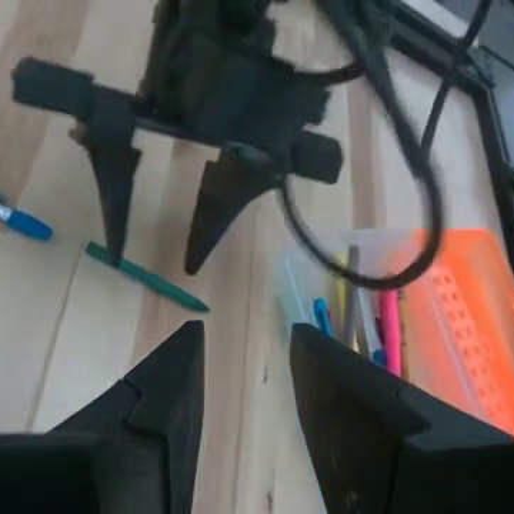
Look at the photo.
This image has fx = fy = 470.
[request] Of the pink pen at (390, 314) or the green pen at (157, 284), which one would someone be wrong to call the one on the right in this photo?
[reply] The green pen.
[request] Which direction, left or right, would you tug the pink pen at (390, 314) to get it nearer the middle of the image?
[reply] Left.
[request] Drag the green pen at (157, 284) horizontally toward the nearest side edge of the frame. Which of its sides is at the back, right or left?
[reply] Right.
